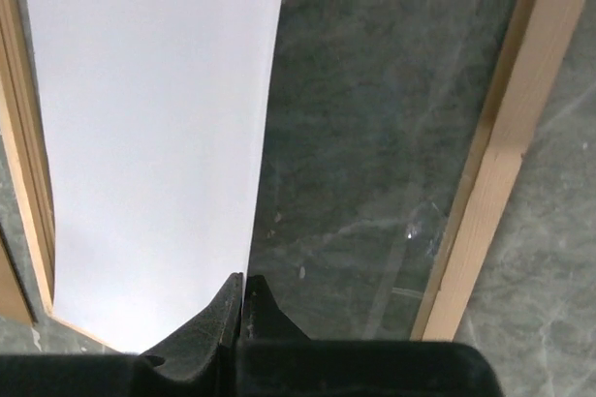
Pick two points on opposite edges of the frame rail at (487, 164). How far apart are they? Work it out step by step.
Physical span ≈ 2.3 cm
Edge pixels: (468, 157), (516, 176)
Span in pixels = √((516 − 468)² + (176 − 157)²) = 52 px
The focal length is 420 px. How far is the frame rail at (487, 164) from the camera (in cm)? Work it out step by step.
Distance from the camera = focal length × physical span / span in pixels = 420 × 2.3 / 52 = 18.6 cm
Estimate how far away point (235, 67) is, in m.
0.228
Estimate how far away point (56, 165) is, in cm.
32.7
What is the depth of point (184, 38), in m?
0.234
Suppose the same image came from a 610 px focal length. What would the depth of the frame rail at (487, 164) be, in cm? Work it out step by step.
Distance from the camera = focal length × physical span / span in pixels = 610 × 2.3 / 52 = 27.0 cm
